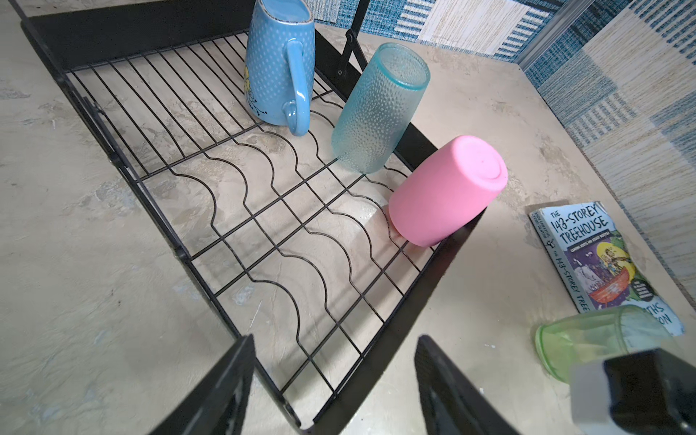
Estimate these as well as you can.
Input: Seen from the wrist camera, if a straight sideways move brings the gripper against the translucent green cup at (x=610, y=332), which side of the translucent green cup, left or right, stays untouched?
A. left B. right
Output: B.
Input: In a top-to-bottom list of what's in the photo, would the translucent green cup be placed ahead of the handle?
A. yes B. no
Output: B.
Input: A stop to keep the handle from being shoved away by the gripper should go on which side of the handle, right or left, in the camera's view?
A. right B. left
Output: B.
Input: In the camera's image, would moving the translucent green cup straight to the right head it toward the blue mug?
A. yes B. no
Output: B.
